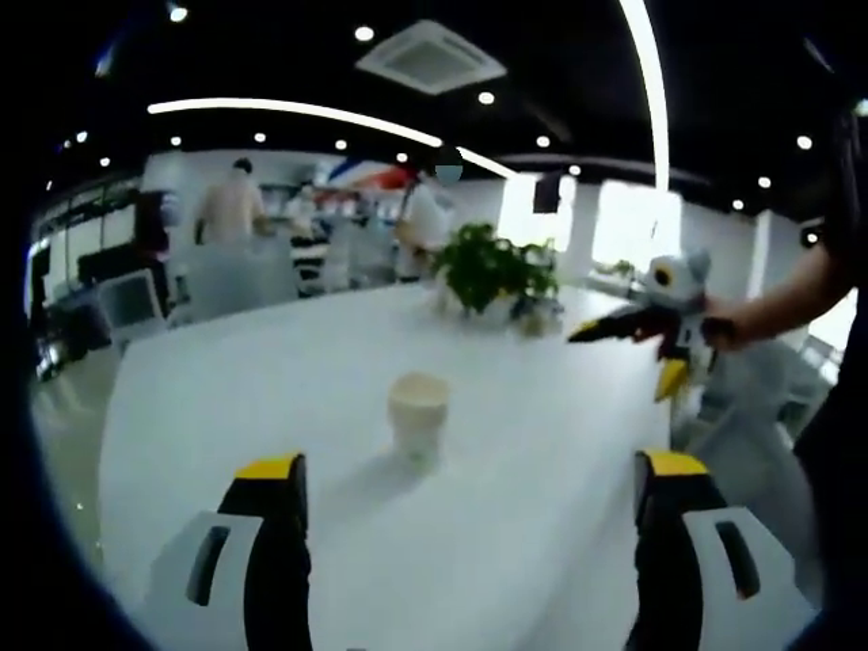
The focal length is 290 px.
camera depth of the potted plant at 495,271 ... 787 millimeters.
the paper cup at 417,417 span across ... 60 millimeters.
